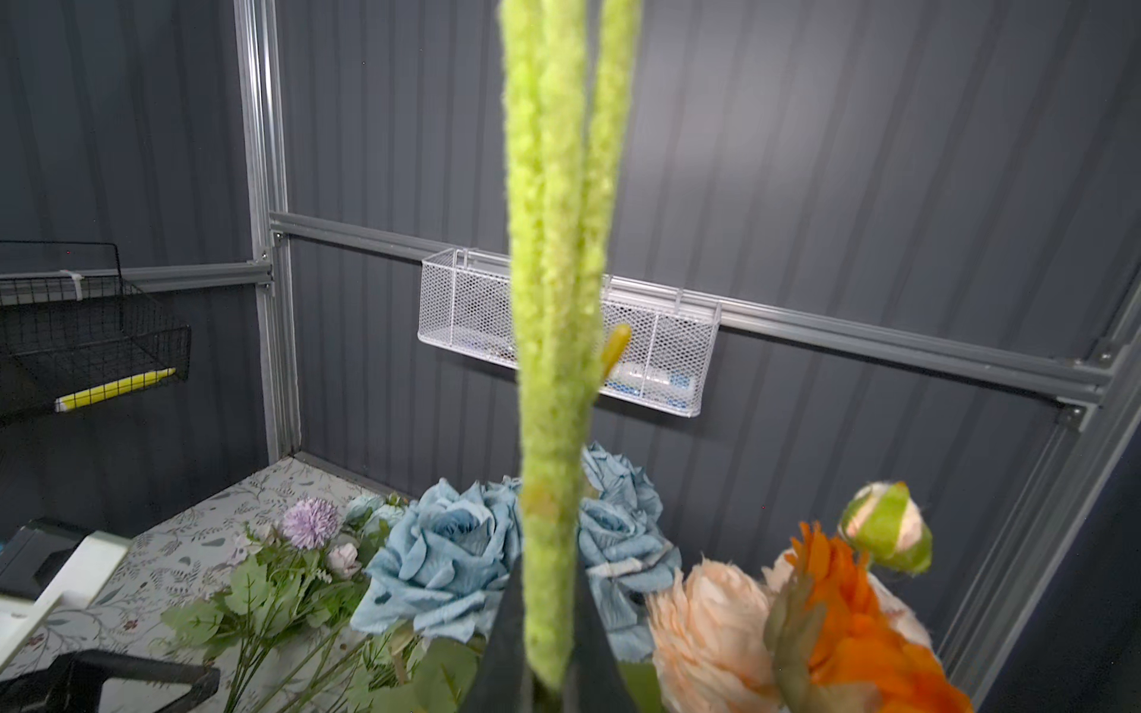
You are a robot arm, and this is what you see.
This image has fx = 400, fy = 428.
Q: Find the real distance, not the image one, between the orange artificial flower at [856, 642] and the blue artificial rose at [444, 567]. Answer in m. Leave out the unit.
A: 0.147
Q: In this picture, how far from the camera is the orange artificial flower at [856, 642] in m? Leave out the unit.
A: 0.102
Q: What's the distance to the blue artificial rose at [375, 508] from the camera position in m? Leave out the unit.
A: 0.690
